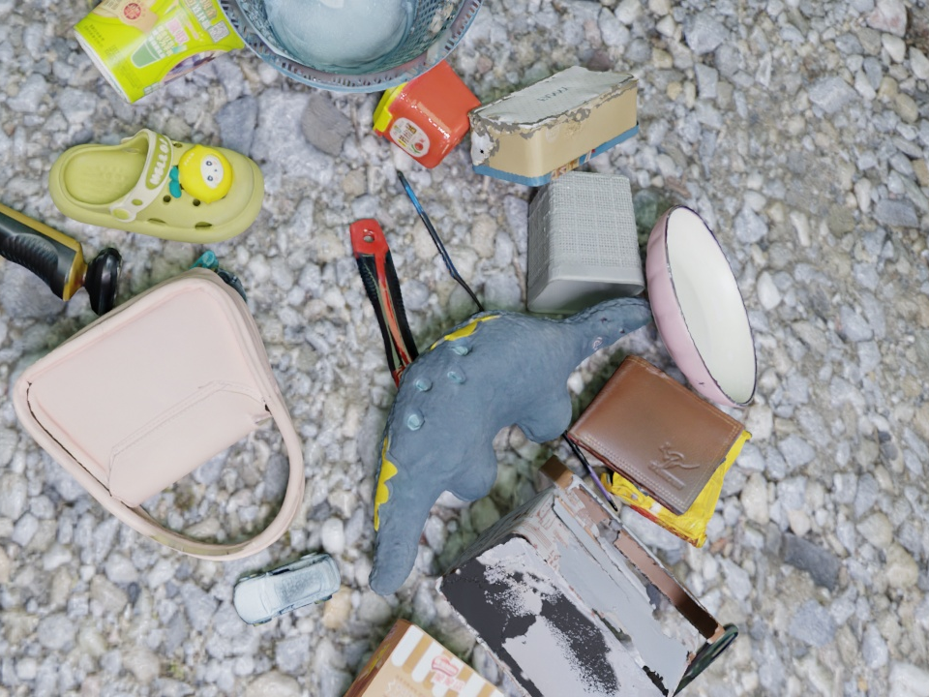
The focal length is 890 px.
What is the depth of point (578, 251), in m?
0.79
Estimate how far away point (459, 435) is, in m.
0.72
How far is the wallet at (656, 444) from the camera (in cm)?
79.0
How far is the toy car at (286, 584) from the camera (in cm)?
74.4
